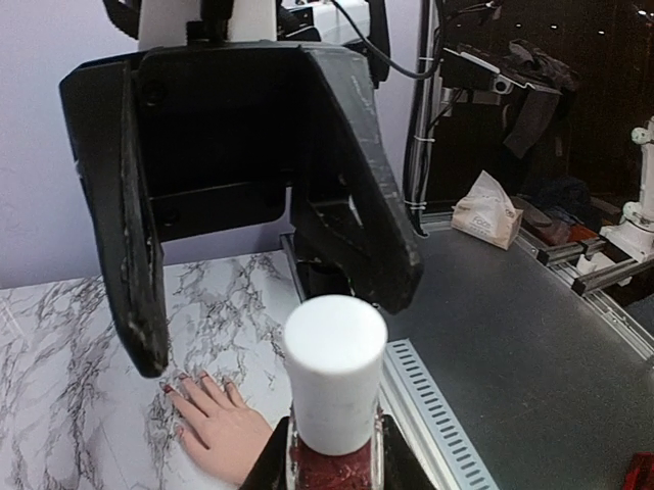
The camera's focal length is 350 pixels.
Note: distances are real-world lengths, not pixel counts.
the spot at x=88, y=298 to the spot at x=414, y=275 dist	644 mm
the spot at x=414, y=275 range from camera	65 mm
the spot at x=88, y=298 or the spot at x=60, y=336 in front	the spot at x=60, y=336
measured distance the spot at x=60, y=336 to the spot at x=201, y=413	319 mm
